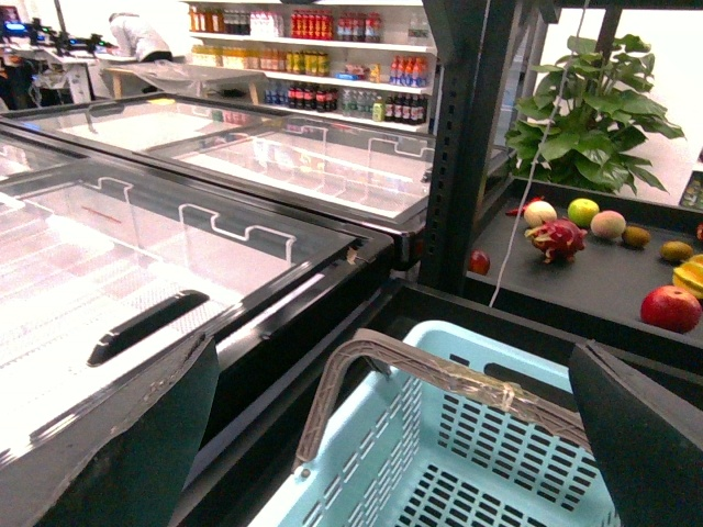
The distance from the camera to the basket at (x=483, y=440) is 55 centimetres.
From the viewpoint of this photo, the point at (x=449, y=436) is 58 centimetres away.
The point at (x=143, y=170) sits 111 centimetres from the camera.
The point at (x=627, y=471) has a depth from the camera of 8 centimetres.
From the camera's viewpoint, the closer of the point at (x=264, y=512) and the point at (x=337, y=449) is the point at (x=264, y=512).
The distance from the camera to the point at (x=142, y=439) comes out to 7 centimetres.
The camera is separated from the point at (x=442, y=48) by 61 centimetres.
